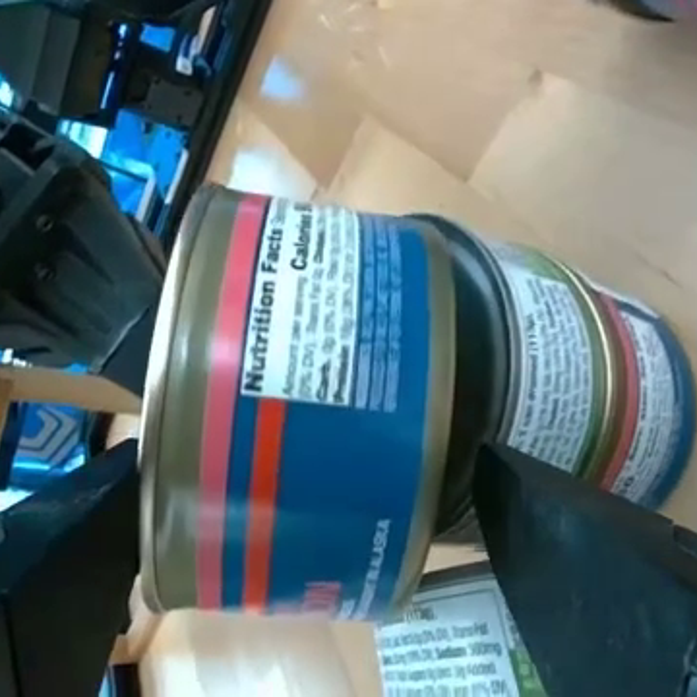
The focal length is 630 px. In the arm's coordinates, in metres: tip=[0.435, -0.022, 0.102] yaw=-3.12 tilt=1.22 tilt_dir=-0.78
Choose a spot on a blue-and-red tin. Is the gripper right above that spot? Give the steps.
Blue-and-red tin: pixel (297, 417)
Going straight down, the gripper lands at: (320, 463)
Gap right in the image ~ 0.013 m (measured in the arm's xy plane; from this camera angle, the point appears left of the landing spot)
Gap up in the image ~ 0.003 m
Image right, in the arm's axes = (cos(yaw), sin(yaw)) = (cos(-3.12), sin(-3.12)) = (-1.000, -0.022)
Image up, in the arm's axes = (-sin(yaw), cos(yaw)) = (0.022, -1.000)
Move = gap right * image right + gap up * image up = 0.013 * (-1.000, -0.022) + 0.003 * (0.022, -1.000) = (-0.013, -0.003) m
Target = tip + move = (0.435, -0.022) + (-0.013, -0.003) = (0.422, -0.025) m
Distance to move = sqrt((-0.013)**2 + (-0.003)**2) = 0.013 m
Lined up (within 0.02 m)? 0.013 < 0.02, so yes
